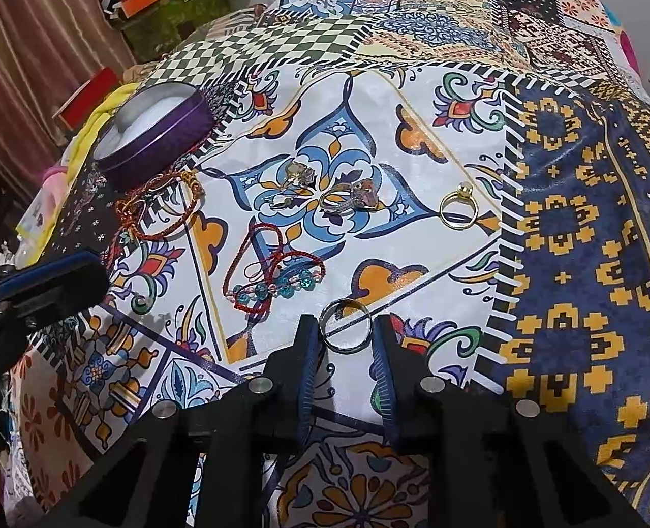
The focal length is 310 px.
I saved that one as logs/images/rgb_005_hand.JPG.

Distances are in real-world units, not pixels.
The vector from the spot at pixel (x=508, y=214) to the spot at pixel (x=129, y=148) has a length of 237 mm.
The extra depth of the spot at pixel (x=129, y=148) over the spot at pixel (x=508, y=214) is 44 mm.
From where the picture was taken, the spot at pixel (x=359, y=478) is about 91 mm away.
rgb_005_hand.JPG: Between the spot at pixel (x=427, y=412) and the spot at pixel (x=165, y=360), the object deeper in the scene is the spot at pixel (x=165, y=360).
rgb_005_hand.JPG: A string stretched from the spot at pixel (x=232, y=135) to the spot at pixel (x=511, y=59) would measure 246 mm.
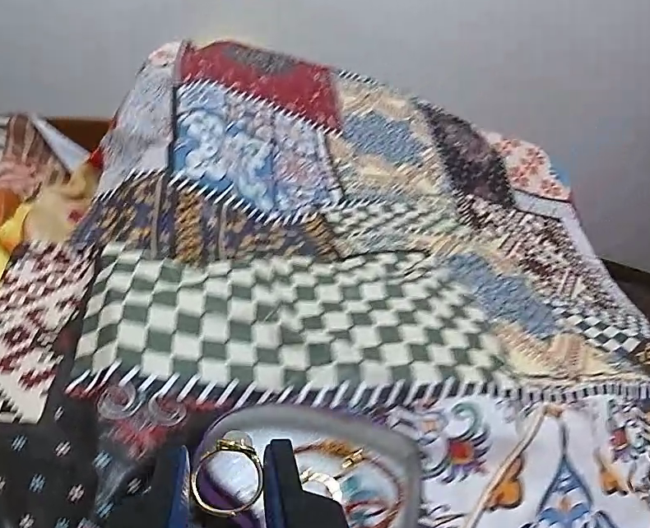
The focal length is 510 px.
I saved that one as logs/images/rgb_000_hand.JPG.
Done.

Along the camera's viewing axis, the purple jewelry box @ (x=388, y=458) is 216 mm out.
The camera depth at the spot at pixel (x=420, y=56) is 1452 mm.
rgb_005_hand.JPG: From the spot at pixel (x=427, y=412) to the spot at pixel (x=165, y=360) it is 114 mm.
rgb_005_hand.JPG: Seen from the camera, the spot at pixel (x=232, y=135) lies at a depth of 204 mm.
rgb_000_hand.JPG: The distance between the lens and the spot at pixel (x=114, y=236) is 424 mm.
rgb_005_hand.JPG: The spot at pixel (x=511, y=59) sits 196 mm from the camera.
